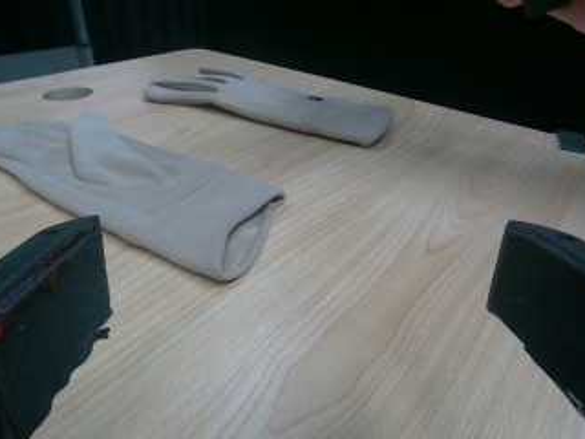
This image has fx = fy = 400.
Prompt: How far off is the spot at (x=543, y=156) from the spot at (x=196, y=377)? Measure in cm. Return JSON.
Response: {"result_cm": 31.8}

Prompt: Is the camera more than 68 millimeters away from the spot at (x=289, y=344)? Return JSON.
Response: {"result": true}

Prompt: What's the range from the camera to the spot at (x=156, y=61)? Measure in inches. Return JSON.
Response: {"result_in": 20.9}

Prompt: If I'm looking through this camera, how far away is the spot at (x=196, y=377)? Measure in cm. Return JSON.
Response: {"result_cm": 14.4}

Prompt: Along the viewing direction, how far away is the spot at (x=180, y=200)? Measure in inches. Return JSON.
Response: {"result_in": 9.6}

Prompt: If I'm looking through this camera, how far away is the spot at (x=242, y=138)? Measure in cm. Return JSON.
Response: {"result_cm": 32.9}

